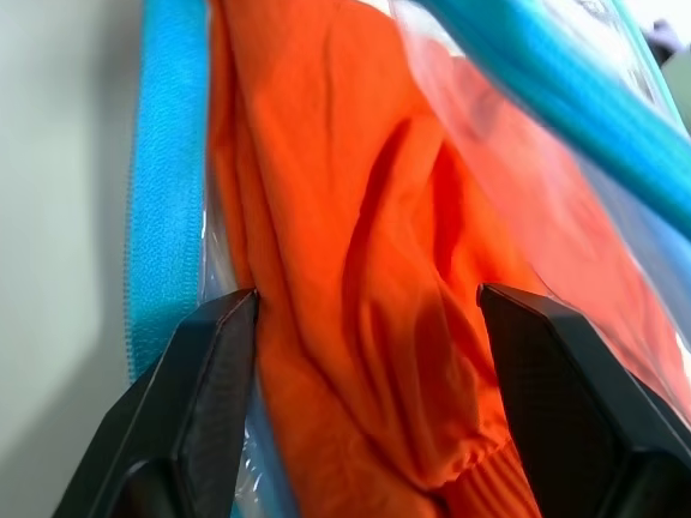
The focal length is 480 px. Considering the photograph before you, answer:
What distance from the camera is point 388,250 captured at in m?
0.10

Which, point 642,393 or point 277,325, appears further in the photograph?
point 277,325

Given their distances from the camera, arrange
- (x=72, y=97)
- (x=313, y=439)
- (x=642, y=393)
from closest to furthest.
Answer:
(x=642, y=393)
(x=313, y=439)
(x=72, y=97)

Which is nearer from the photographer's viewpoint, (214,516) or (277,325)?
(214,516)

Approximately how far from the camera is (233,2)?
0.11 m

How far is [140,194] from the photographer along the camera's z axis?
93 millimetres

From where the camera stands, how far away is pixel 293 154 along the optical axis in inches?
4.15

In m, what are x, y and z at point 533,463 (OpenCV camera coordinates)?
(0.030, 0.033, 0.075)

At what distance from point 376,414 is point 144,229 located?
0.06m

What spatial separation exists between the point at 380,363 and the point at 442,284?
0.080ft

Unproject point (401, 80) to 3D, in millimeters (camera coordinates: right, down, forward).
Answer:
(15, -48, 127)

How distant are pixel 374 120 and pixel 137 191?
5.8cm

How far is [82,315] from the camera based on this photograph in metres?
0.10

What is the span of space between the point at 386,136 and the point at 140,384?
0.264ft

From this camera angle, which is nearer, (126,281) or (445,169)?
(126,281)

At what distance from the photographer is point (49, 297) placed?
100mm

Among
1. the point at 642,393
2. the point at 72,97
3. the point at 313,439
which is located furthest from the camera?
the point at 72,97

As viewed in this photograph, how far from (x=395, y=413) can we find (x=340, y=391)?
0.01 meters

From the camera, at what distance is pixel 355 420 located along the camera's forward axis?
0.09 meters

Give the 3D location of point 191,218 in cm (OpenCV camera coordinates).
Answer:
(-3.1, -0.8, 9.4)

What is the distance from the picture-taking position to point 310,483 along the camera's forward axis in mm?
85

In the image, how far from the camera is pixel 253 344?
91mm
